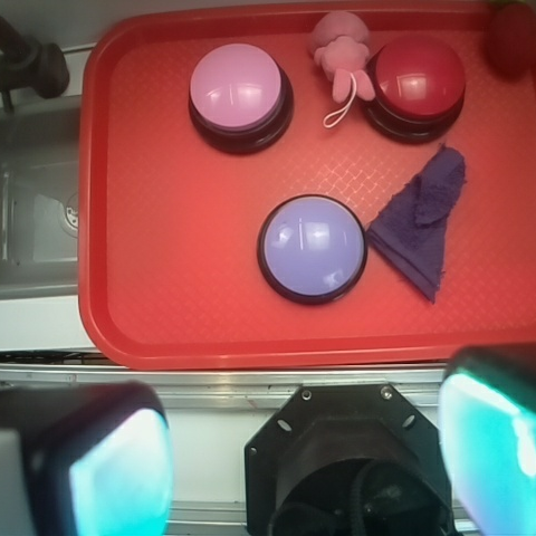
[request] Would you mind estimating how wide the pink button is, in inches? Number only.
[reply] 2.8
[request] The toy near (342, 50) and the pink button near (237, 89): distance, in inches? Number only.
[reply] 3.4
